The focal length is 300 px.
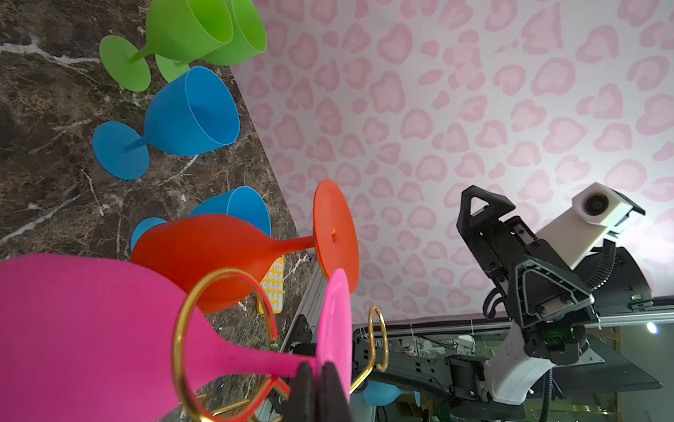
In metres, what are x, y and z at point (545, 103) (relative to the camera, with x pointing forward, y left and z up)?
(0.644, -0.424, 0.207)

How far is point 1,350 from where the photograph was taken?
0.313 ft

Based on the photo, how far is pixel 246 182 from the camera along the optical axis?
62.7 centimetres

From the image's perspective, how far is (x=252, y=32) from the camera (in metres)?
0.464

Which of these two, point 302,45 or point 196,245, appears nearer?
point 196,245

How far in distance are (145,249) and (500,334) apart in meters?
0.921

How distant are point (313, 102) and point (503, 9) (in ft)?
1.356

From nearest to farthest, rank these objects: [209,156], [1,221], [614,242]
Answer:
1. [1,221]
2. [614,242]
3. [209,156]

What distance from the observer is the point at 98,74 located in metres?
0.368

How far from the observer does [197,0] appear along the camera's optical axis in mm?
373

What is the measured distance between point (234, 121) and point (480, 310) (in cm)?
84.2

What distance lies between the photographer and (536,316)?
0.998 ft

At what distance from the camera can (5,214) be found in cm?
25.9

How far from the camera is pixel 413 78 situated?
66.8 centimetres

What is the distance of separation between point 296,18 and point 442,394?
770mm

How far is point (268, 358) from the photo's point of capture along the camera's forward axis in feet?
0.345

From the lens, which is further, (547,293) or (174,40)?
(174,40)

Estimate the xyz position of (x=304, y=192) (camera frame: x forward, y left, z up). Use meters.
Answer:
(0.846, 0.099, 0.049)

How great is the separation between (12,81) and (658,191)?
3.562ft

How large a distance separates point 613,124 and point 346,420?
81.8 centimetres

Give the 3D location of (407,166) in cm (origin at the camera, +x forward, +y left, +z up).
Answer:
(75.7, -17.2, 10.4)

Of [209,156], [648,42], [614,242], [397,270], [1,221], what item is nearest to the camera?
[1,221]

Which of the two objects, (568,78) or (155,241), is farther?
(568,78)
